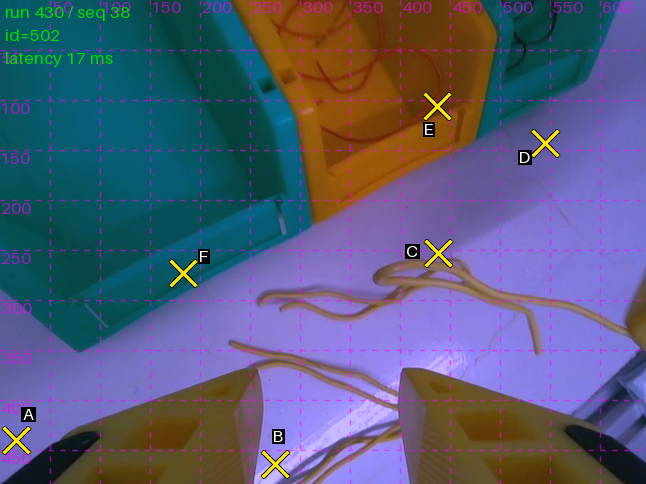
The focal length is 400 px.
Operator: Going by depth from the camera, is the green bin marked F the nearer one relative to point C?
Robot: Yes
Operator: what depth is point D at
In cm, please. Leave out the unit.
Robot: 30.7
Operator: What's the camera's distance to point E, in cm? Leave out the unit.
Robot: 24.2
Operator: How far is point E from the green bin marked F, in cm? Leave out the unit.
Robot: 17.7
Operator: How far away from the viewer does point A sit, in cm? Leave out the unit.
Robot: 17.8
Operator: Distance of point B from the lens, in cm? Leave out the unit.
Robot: 20.9
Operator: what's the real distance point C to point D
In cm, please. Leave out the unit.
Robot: 13.7
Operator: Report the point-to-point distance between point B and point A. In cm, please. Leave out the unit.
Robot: 12.1
